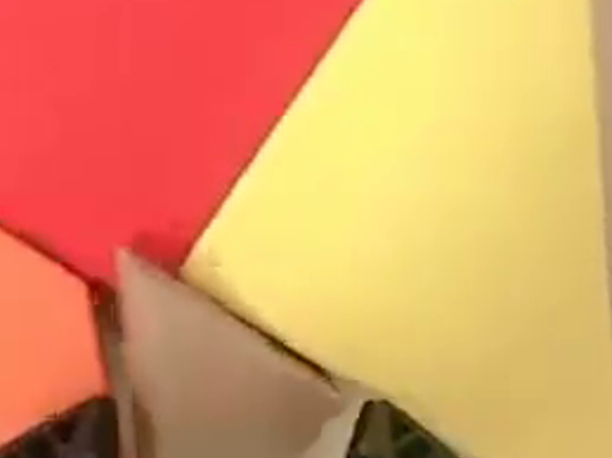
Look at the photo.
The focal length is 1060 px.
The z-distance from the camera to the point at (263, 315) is 12.3 centimetres.
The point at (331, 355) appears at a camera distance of 12.7 centimetres.
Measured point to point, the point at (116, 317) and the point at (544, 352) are 5.2 centimetres apart.
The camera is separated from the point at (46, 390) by 12.2 centimetres.
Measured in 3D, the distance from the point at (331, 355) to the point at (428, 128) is 2.9 centimetres.
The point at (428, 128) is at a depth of 12.2 centimetres.
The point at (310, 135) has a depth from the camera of 11.9 centimetres.
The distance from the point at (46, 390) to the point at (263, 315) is 2.7 centimetres.
